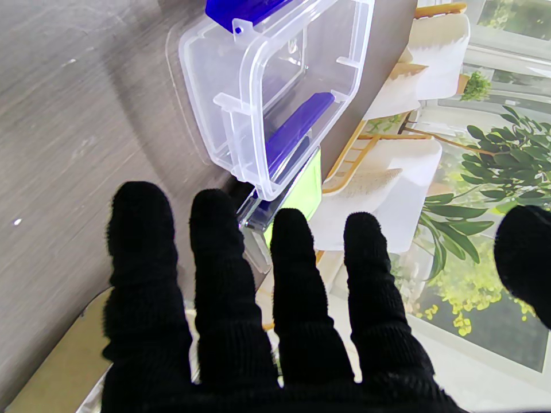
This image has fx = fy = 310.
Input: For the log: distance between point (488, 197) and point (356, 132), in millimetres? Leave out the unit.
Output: 313
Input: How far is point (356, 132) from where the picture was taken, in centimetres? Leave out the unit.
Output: 73
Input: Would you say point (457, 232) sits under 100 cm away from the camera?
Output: yes
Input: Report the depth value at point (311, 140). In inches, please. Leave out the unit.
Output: 13
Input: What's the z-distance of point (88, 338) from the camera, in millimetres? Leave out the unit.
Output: 220
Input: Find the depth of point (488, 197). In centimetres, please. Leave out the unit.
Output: 55
